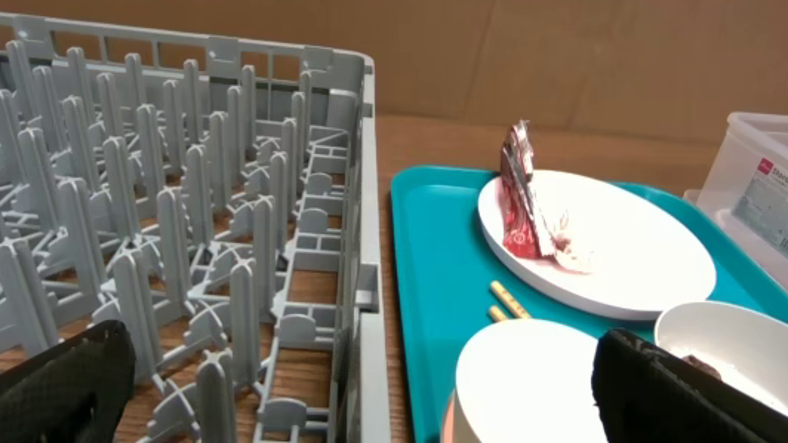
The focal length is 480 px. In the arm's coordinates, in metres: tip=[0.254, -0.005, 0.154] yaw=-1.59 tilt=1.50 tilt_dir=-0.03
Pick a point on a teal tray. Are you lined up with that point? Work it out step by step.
Teal tray: at (448, 264)
Going straight down, the gripper lands: below the image
Error right in the image: about 0.086 m
Error up in the image: about 0.222 m
Image right, in the arm's axes = (cos(yaw), sin(yaw)) = (cos(-1.59), sin(-1.59)) = (-0.019, -1.000)
Image up, in the arm's axes = (-sin(yaw), cos(yaw)) = (1.000, -0.019)
Move = error right * image right + error up * image up = 0.086 * (-0.019, -1.000) + 0.222 * (1.000, -0.019) = (0.220, -0.090) m
Goal = tip + move = (0.254, -0.005) + (0.220, -0.090) = (0.474, -0.095) m
Distance to move = sqrt(0.220^2 + (-0.090)^2) = 0.238 m
Lined up (within 0.02 m)? 0.238 >= 0.02, so no
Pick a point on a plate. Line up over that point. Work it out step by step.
Plate: at (652, 273)
Going straight down, the gripper lands: below the image
Error right in the image: about 0.251 m
Error up in the image: about 0.225 m
Image right, in the arm's axes = (cos(yaw), sin(yaw)) = (cos(-1.59), sin(-1.59)) = (-0.019, -1.000)
Image up, in the arm's axes = (-sin(yaw), cos(yaw)) = (1.000, -0.019)
Move = error right * image right + error up * image up = 0.251 * (-0.019, -1.000) + 0.225 * (1.000, -0.019) = (0.220, -0.255) m
Goal = tip + move = (0.254, -0.005) + (0.220, -0.255) = (0.474, -0.260) m
Distance to move = sqrt(0.220^2 + (-0.255)^2) = 0.337 m
Lined up to begin with (within 0.02 m)? 0.337 >= 0.02, so no
